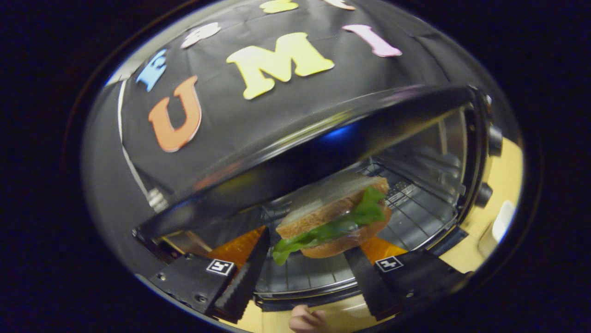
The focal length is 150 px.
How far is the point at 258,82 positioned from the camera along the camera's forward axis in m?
0.449

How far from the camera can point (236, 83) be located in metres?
0.436

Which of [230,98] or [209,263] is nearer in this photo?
[209,263]

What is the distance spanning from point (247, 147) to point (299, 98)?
283mm

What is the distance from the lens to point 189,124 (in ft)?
1.510

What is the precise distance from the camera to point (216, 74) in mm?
406

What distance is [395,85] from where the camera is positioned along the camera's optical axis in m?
0.423

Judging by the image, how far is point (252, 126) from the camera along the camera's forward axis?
502mm

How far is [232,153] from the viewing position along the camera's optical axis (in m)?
0.526

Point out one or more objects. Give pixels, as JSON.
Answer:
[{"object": "wire rack", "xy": [415, 212]}, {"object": "oven", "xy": [466, 152]}, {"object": "sandwich", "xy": [334, 219]}]

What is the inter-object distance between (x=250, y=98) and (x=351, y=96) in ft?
1.246

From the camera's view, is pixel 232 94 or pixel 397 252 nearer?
pixel 397 252

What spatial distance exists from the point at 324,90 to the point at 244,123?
1.080 feet

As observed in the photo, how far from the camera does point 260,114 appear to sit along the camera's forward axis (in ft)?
1.612

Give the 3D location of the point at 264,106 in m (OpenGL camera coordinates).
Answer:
(-0.117, 0.262, -0.483)

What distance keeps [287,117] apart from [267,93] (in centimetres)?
13.3

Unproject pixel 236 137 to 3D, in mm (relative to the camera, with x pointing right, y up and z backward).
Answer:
(-228, 140, -508)

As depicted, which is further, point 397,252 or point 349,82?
point 349,82
